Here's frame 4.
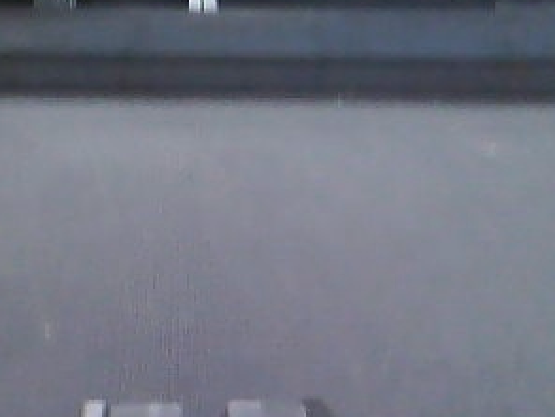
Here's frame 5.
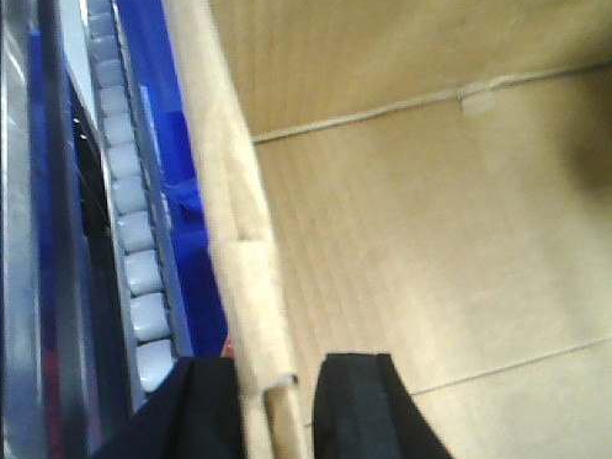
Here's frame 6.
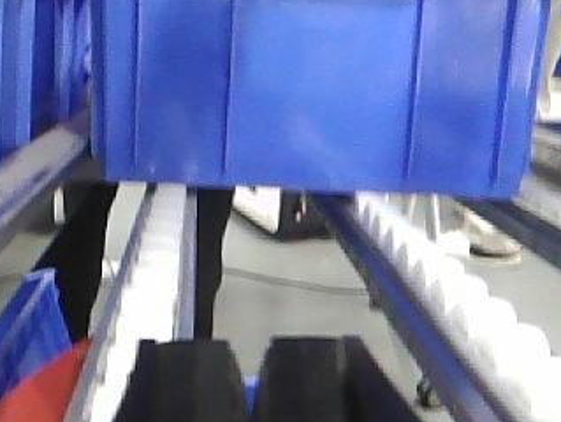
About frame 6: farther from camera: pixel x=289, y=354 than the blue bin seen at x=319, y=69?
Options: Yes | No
No
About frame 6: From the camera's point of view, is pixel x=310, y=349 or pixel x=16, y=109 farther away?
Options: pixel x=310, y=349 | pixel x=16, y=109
pixel x=16, y=109
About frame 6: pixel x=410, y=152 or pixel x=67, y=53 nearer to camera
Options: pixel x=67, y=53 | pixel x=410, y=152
pixel x=410, y=152
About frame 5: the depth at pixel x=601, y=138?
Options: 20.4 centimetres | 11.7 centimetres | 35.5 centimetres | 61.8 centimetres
35.5 centimetres
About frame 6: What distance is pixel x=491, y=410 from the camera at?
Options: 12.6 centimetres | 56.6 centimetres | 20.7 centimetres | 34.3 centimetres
34.3 centimetres
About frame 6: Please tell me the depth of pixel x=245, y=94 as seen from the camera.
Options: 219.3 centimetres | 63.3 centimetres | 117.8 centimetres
63.3 centimetres
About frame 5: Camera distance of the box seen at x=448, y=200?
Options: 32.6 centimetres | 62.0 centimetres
32.6 centimetres
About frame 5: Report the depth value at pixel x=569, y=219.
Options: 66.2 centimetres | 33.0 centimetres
33.0 centimetres
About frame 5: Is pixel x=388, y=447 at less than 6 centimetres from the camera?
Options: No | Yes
No
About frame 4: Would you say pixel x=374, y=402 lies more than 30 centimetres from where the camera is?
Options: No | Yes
Yes
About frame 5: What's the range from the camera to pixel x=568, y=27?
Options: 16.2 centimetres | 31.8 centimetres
31.8 centimetres
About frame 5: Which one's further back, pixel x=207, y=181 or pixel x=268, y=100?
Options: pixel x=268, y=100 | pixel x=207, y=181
pixel x=268, y=100
